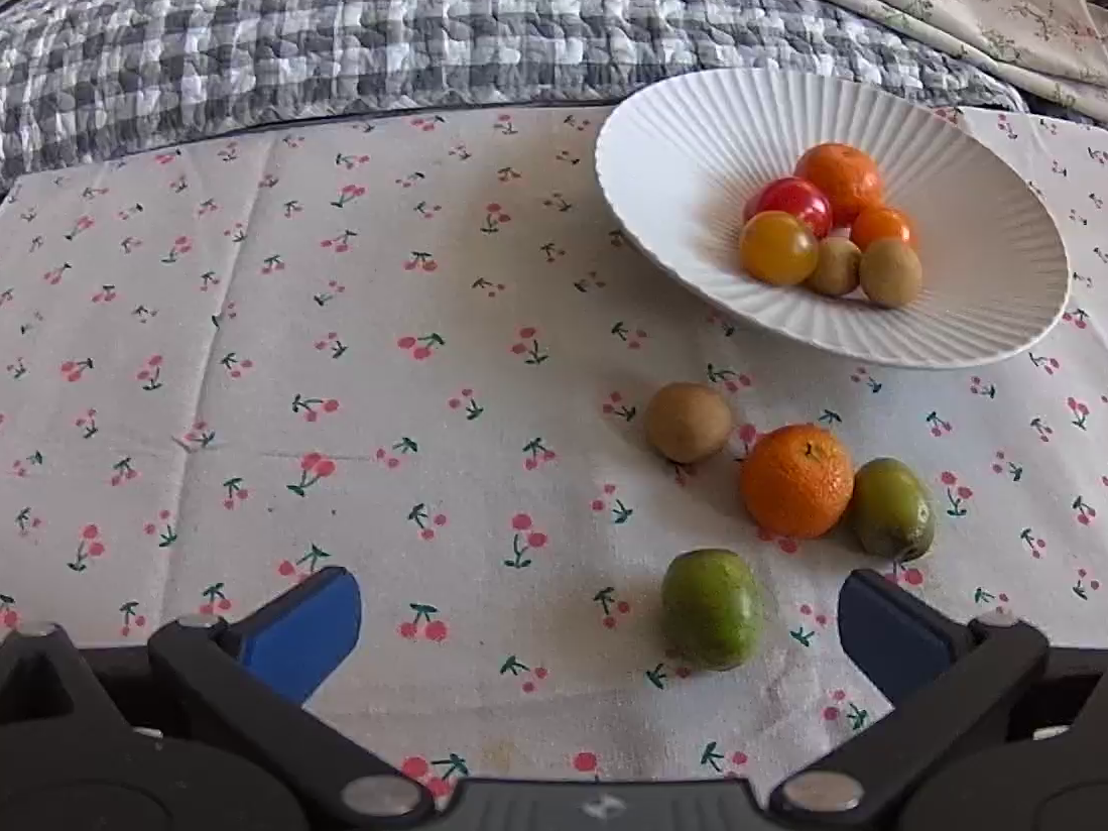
Input: How wide is the small brown fruit at x=687, y=423 from the gripper's point of view (inches)?
Output: 1.1
Input: Jaw opening for the green fruit at x=714, y=613 (inches)?
Output: 1.1
Input: Which one is farther, camera-wise: the white ridged bowl or the small brown fruit at x=687, y=423?
Output: white ridged bowl
Input: Who is nearer to the camera, the orange tomato at x=849, y=176 or the green fruit at x=714, y=613?
Output: green fruit
